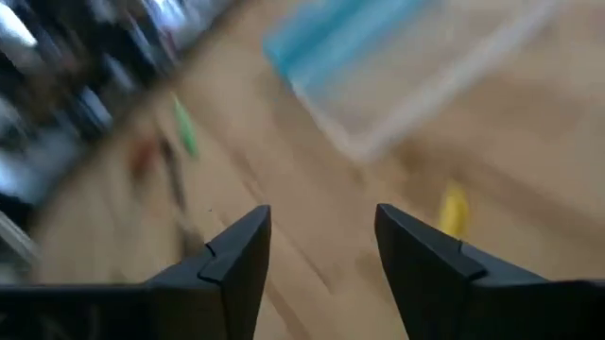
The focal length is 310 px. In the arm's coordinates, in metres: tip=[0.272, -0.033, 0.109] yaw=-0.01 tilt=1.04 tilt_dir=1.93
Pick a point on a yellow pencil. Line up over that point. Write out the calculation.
Yellow pencil: at (454, 210)
Going straight down, the gripper lands at: (419, 290)
Gap right in the picture ≈ 0.034 m
Gap up in the picture ≈ 0.046 m
Picture right, in the arm's axes = (cos(yaw), sin(yaw)) = (cos(-0.01), sin(-0.01)) = (1.000, -0.010)
Picture up, in the arm's axes = (-sin(yaw), cos(yaw)) = (0.010, 1.000)
Move = gap right × picture right + gap up × picture up = 0.034 × (1.000, -0.010) + 0.046 × (0.010, 1.000) = (0.034, 0.046) m
Target = tip + move = (0.272, -0.033) + (0.034, 0.046) = (0.306, 0.013) m
Length of the move = √(0.034² + 0.046²) = 0.057 m
Lined up already (within 0.02 m)? 0.057 ≥ 0.02, so no
